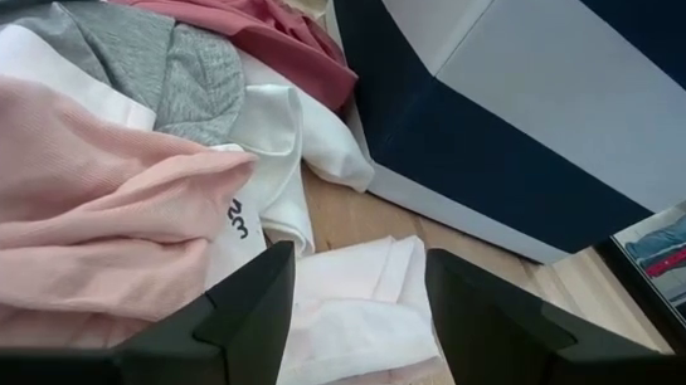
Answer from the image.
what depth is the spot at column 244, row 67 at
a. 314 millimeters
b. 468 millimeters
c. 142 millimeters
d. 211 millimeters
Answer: d
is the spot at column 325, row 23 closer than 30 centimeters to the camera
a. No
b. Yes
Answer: a
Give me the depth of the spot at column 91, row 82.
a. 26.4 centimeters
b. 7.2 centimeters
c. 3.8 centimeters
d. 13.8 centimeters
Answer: d
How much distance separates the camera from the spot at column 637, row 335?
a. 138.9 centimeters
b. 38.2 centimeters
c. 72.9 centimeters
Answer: b
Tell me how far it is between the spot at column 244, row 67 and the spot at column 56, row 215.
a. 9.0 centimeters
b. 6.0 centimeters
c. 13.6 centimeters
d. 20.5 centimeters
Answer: c
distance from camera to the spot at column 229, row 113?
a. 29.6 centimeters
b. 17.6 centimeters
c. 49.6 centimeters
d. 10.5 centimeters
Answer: b
